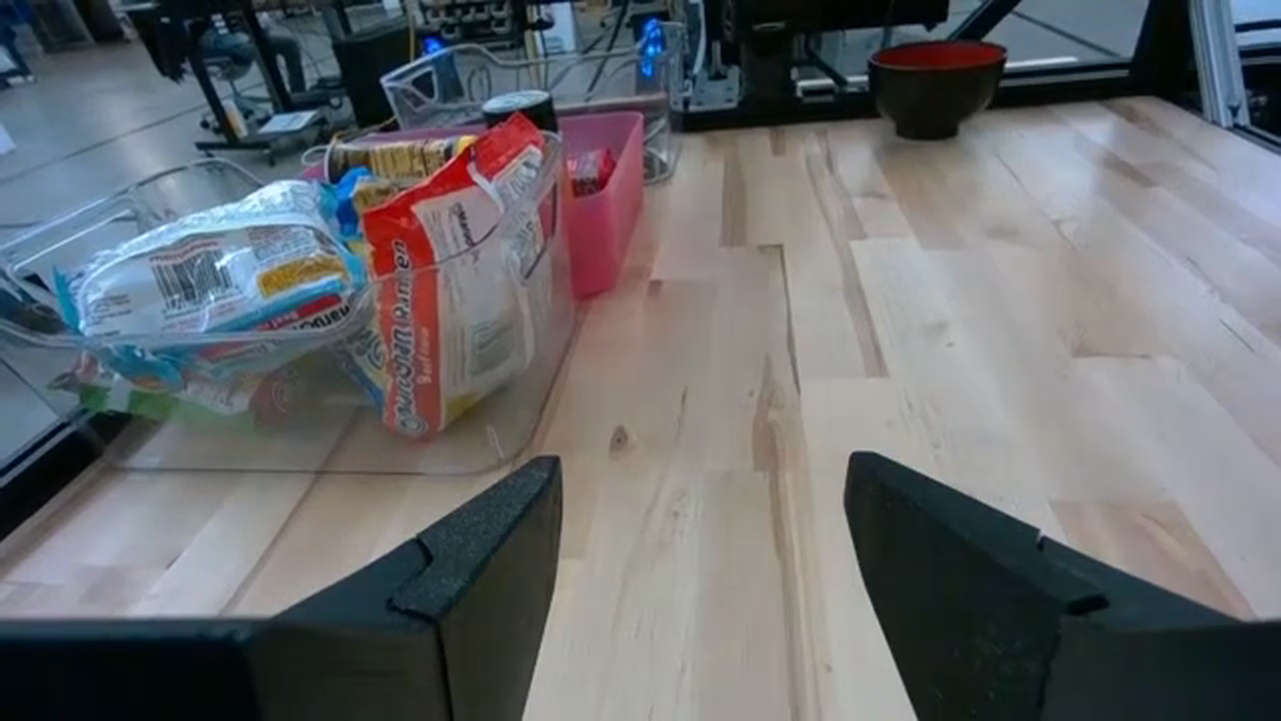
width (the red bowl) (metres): 0.103
